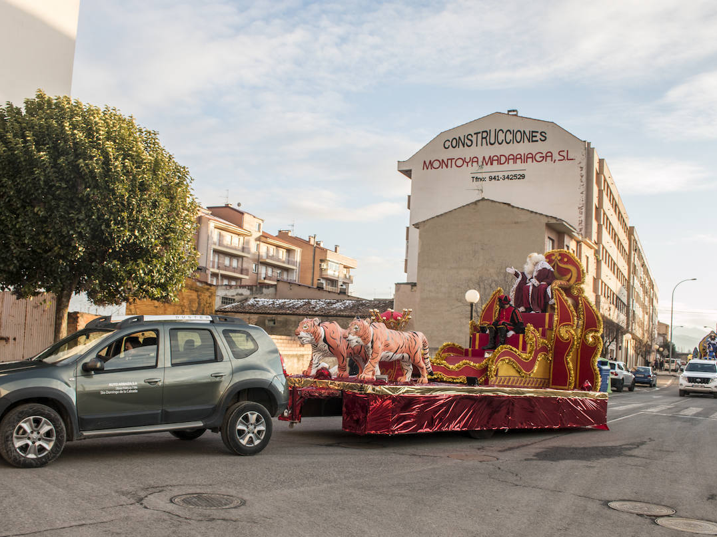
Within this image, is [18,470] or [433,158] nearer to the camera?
[18,470]

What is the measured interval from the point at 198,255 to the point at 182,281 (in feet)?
2.61

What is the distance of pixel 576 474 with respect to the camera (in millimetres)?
9011

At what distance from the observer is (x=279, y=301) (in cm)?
4482

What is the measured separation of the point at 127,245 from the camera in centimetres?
1646

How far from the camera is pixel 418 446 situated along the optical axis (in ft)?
36.2

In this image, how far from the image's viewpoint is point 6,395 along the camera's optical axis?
750 cm

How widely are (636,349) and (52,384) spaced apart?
3146 inches

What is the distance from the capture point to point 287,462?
8.79m

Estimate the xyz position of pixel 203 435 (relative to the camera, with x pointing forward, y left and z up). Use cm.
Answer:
(1125, 252, -272)

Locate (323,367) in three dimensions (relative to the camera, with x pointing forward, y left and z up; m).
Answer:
(11.45, 0.58, -1.64)

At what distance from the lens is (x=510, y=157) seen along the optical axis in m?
44.1

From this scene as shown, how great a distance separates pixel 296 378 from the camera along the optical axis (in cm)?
1110

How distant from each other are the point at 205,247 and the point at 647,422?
178 feet

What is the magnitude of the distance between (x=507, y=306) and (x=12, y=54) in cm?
2490

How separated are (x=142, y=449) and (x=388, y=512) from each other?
14.4ft

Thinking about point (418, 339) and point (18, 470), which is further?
point (418, 339)

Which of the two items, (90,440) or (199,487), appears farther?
(90,440)

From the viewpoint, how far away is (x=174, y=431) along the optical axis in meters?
9.03

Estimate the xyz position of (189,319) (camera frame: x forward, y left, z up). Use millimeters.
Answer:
(9085, 2216, -664)

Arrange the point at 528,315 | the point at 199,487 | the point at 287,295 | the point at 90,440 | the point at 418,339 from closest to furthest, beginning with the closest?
the point at 199,487 → the point at 90,440 → the point at 418,339 → the point at 528,315 → the point at 287,295

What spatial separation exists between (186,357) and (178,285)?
31.5 ft

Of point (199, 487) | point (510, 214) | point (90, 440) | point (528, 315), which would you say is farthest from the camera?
point (510, 214)
